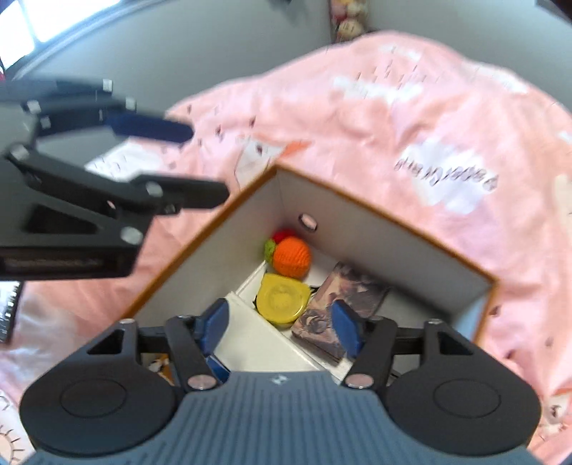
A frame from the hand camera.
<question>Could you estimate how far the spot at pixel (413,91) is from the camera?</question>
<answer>around 41.4 cm</answer>
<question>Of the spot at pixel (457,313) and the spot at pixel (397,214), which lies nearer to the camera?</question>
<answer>the spot at pixel (457,313)</answer>
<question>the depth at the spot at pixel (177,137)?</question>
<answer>around 15.3 cm</answer>
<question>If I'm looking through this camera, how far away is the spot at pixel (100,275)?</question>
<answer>around 7.7 cm</answer>
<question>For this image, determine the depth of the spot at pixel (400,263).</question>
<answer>around 22.6 cm</answer>
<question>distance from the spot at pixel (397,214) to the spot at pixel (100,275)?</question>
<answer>around 33.8 cm</answer>
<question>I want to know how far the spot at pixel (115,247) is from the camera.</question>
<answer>around 7.3 cm</answer>
